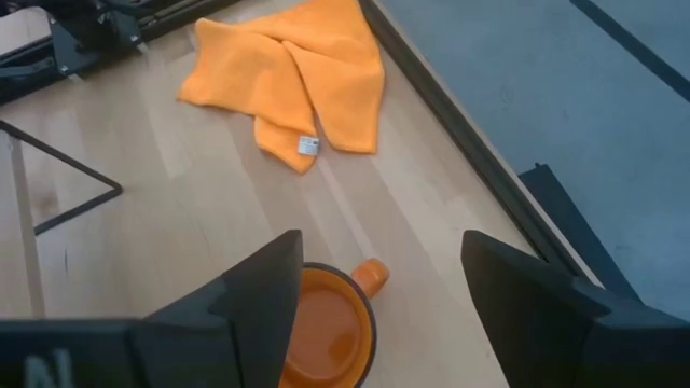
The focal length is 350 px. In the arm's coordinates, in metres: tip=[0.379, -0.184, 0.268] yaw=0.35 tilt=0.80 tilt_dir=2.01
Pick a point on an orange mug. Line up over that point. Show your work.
Orange mug: pixel (329, 328)
Spot straight below the gripper: (379, 325)
Error right in the image ≈ -0.050 m
Error up in the image ≈ -0.003 m
Image right, in the arm's axes = (cos(yaw), sin(yaw)) = (cos(0.35), sin(0.35)) = (0.939, 0.343)
Image up, in the arm's axes = (-sin(yaw), cos(yaw)) = (-0.343, 0.939)
Move = error right × image right + error up × image up = -0.050 × (0.939, 0.343) + (-0.003) × (-0.343, 0.939) = (-0.046, -0.020) m
Target = tip + move = (0.379, -0.184) + (-0.046, -0.020) = (0.333, -0.204) m
Distance to move = √((-0.046)² + (-0.020)²) = 0.050 m
Lined up already (within 0.02 m)? 0.050 ≥ 0.02, so no
